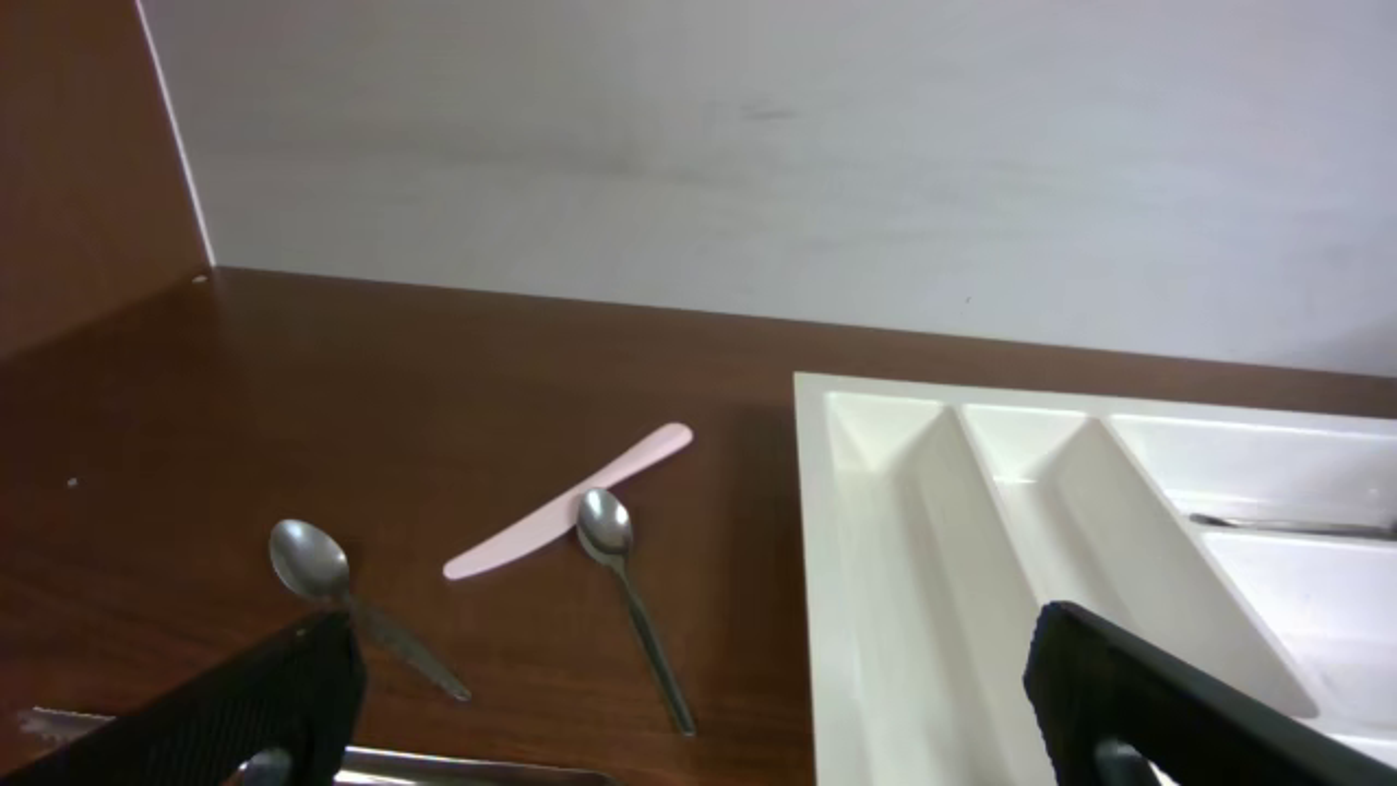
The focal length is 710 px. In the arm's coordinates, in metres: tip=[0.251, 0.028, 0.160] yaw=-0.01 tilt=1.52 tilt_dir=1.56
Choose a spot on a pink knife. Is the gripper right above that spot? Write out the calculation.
Pink knife: at (540, 527)
Spot straight below the gripper: below the picture
Error right in the picture ≈ -0.074 m
Error up in the picture ≈ 0.221 m
Picture right, in the arm's axes = (cos(yaw), sin(yaw)) = (cos(-0.01), sin(-0.01)) = (1.000, -0.010)
Picture up, in the arm's axes = (-sin(yaw), cos(yaw)) = (0.010, 1.000)
Move = error right × picture right + error up × picture up = -0.074 × (1.000, -0.010) + 0.221 × (0.010, 1.000) = (-0.072, 0.222) m
Target = tip + move = (0.251, 0.028) + (-0.072, 0.222) = (0.179, 0.250) m
Length of the move = √((-0.072)² + 0.222²) = 0.233 m
Lined up (within 0.02 m)? 0.233 ≥ 0.02, so no
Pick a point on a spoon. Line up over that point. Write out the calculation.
Spoon: at (603, 520)
Spot straight below the gripper: below the picture
Error right in the picture ≈ -0.040 m
Error up in the picture ≈ 0.209 m
Picture right, in the arm's axes = (cos(yaw), sin(yaw)) = (cos(-0.01), sin(-0.01)) = (1.000, -0.010)
Picture up, in the arm's axes = (-sin(yaw), cos(yaw)) = (0.010, 1.000)
Move = error right × picture right + error up × picture up = -0.040 × (1.000, -0.010) + 0.209 × (0.010, 1.000) = (-0.038, 0.209) m
Target = tip + move = (0.251, 0.028) + (-0.038, 0.209) = (0.213, 0.237) m
Length of the move = √((-0.038)² + 0.209²) = 0.212 m
Lined up before the move (within 0.02 m)? 0.212 ≥ 0.02, so no
